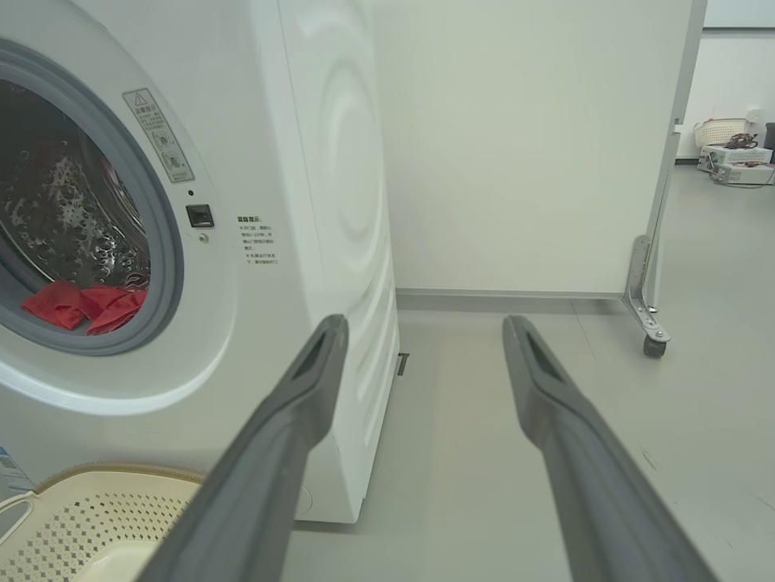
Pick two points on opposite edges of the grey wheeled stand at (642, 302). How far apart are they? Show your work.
Real size: about 26.5 cm
Endpoints: (632, 247), (653, 357)
Apparent size = sqrt((653 - 632)^2 + (357 - 247)^2) = 112 px
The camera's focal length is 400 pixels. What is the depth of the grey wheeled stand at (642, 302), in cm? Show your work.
Distance from the camera = focal length * real size / apparent size = 400 * 26.5 / 112 = 94.6 cm
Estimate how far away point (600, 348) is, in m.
0.943
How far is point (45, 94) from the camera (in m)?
0.324
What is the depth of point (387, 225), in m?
0.781
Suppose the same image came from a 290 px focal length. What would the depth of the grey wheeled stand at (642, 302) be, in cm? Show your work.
Distance from the camera = focal length * real size / apparent size = 290 * 26.5 / 112 = 68.6 cm
